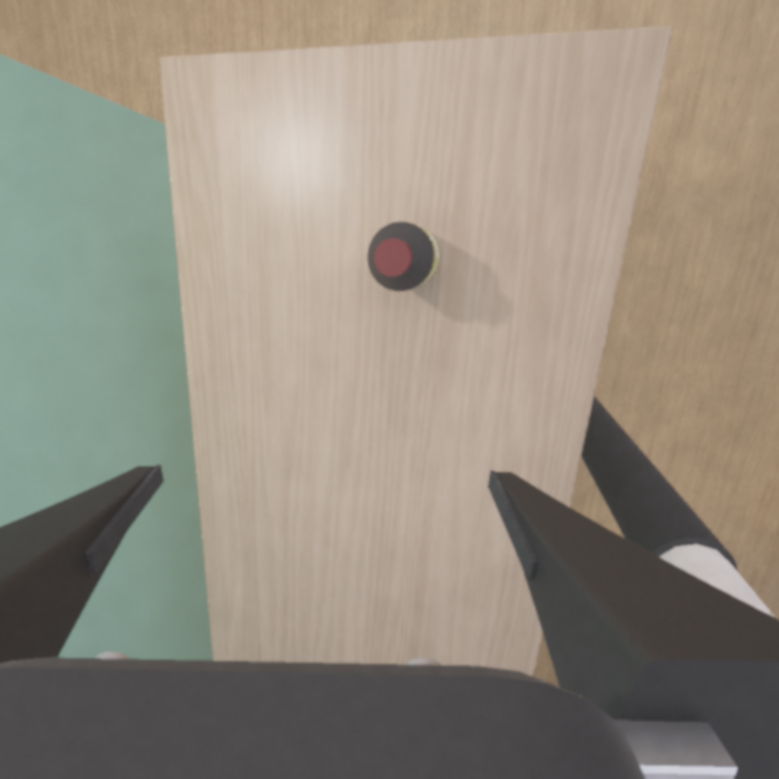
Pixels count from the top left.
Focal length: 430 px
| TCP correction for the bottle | right 41 millimeters, up 28 millimeters |
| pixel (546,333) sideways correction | right 206 millimeters |
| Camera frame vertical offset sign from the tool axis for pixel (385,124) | up |
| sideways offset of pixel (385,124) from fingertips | right 30 millimeters |
